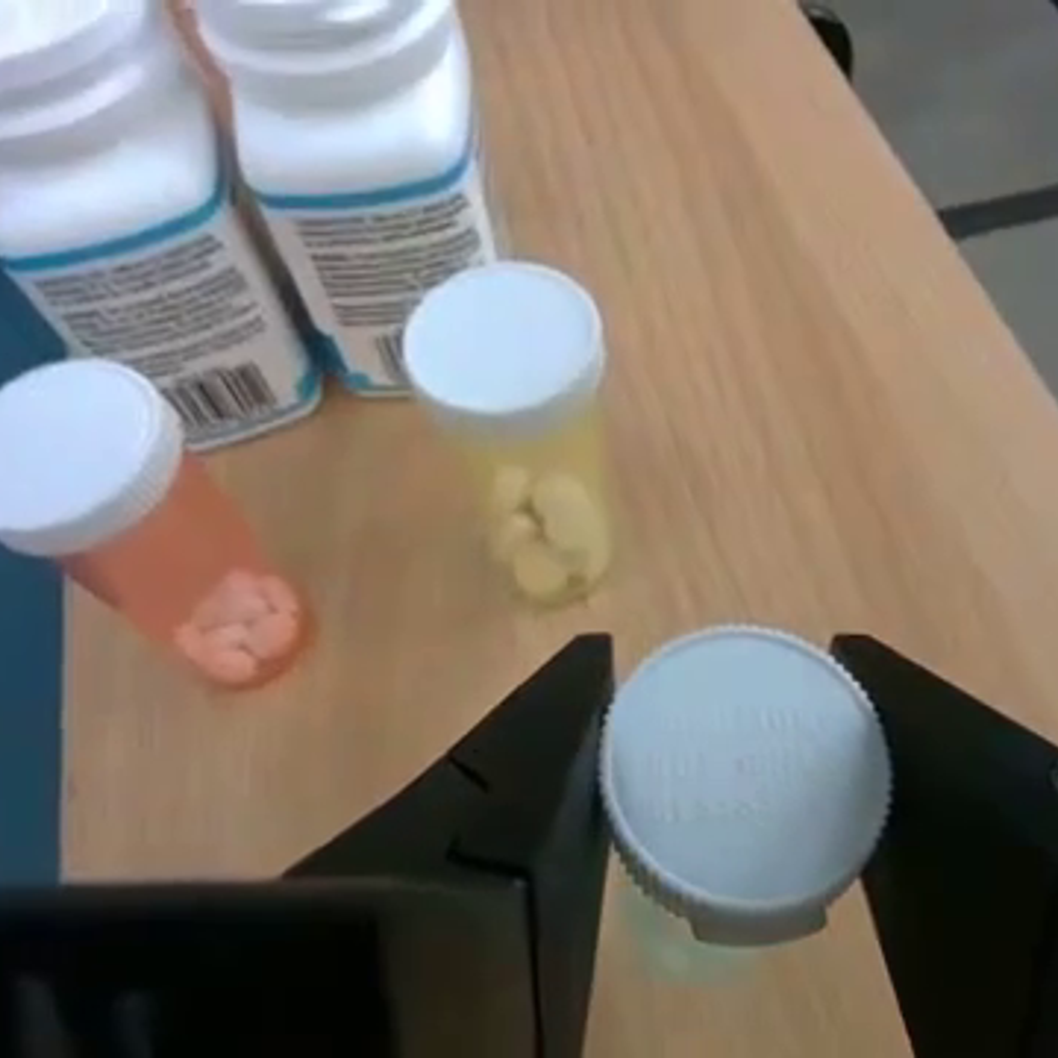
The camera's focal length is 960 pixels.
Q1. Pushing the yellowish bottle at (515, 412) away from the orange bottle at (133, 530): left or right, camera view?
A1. Right.

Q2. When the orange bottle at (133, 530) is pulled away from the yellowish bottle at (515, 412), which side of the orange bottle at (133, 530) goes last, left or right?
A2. Right.

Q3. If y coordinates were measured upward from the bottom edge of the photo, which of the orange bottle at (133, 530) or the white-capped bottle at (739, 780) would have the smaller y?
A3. The white-capped bottle.

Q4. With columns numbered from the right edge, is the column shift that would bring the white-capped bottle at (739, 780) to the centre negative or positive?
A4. Positive.

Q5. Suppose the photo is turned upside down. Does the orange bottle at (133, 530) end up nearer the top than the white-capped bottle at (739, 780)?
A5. No.

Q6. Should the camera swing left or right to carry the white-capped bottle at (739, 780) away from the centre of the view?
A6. Left.

